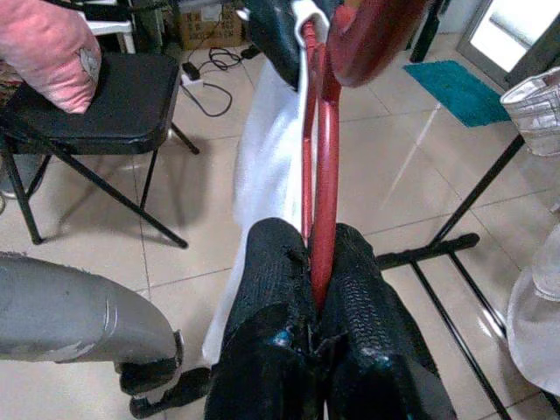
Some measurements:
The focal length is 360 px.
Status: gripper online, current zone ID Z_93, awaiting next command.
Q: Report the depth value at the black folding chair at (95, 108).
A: ~81.3 cm
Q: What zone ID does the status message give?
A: Z_93
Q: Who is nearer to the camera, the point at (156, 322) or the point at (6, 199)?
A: the point at (156, 322)
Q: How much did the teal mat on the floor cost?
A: The photo can't show its price.
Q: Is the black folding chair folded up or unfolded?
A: Unfolded.
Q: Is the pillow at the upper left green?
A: No, it's pink.
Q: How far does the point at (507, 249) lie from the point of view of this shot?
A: ~109.9 cm
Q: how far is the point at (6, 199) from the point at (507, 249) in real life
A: ~158.8 cm
